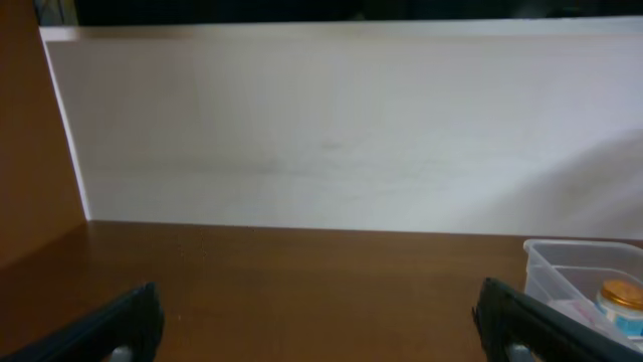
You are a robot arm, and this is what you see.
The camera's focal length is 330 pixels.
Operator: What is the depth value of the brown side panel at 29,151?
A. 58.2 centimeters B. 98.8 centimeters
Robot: A.
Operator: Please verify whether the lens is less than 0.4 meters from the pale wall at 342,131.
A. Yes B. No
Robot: B.
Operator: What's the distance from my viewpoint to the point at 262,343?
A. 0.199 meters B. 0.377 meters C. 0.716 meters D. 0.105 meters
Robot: B.
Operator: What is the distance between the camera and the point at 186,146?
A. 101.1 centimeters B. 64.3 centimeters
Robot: B.
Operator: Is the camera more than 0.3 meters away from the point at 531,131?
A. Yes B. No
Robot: A.
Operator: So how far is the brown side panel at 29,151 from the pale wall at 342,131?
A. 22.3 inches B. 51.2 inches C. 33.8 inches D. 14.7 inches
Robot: A.
